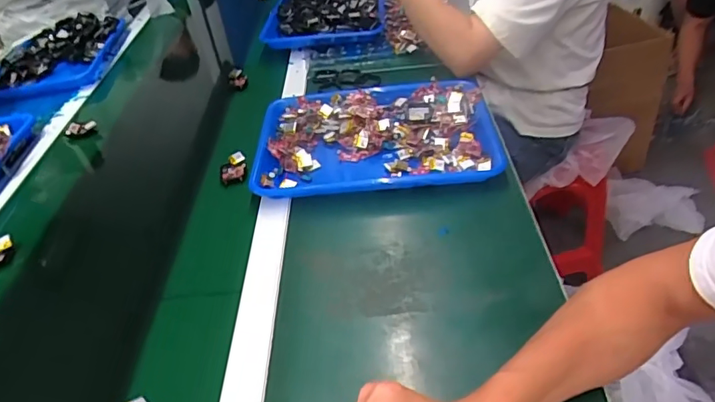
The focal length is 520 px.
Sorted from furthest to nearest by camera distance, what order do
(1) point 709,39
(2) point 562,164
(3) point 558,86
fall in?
(1) point 709,39 > (2) point 562,164 > (3) point 558,86

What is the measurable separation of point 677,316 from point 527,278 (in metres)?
0.14

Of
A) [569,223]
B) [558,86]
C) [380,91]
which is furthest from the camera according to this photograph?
[569,223]

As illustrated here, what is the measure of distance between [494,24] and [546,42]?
17.6 cm

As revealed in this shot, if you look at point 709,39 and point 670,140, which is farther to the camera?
point 709,39

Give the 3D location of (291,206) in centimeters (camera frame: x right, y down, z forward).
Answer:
(-8.5, 0.7, 66.7)

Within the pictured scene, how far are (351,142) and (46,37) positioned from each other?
0.89 metres

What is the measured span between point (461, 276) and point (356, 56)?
21.96 inches

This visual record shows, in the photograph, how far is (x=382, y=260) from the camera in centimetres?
58.2

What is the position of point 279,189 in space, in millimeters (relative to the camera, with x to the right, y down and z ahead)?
(-100, -15, 661)

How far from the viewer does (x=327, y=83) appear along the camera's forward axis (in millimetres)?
913

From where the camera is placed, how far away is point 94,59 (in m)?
1.11

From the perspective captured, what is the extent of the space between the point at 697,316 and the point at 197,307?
486 mm

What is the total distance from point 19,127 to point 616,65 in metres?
1.42

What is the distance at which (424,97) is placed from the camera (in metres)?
0.79

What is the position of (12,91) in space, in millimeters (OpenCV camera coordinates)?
(-697, -220, 1036)

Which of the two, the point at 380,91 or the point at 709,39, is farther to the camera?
the point at 709,39

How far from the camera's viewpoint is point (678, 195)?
4.931 ft

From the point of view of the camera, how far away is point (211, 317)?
0.57 meters

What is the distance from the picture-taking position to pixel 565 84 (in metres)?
1.01

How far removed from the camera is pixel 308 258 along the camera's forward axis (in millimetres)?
593

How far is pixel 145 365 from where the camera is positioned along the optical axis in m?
0.55

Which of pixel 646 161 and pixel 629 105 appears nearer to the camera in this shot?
pixel 629 105
